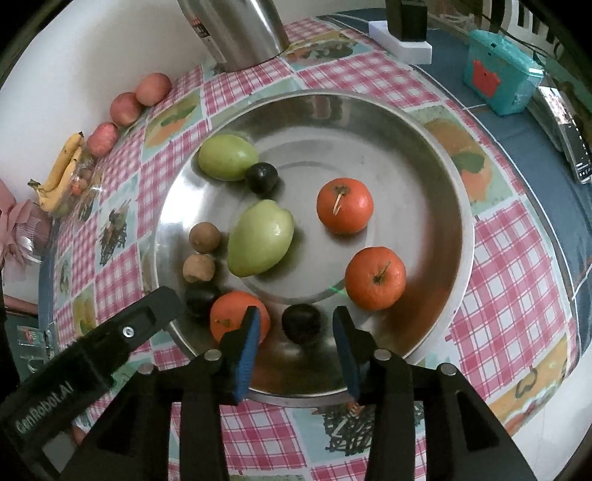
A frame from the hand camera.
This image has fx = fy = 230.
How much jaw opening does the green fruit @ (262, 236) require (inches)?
Around 1.4 inches across.
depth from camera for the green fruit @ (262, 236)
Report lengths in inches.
Depth: 5.3 inches.
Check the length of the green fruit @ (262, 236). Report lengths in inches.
I'd say 2.1 inches.
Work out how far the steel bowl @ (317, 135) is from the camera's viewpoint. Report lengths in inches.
7.1 inches from the camera.
